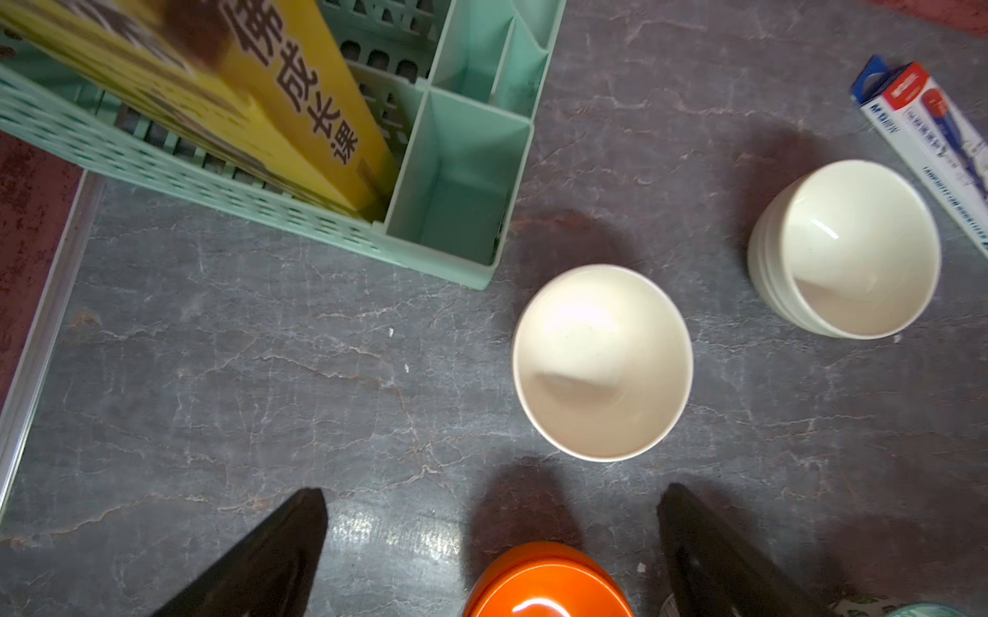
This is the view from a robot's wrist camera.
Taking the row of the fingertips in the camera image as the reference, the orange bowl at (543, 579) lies below it.
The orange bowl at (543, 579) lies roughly 175 mm from the fingertips.
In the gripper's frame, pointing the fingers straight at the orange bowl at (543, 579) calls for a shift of 34 mm to the right and 160 mm down.
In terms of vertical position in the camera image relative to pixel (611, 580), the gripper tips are further up.
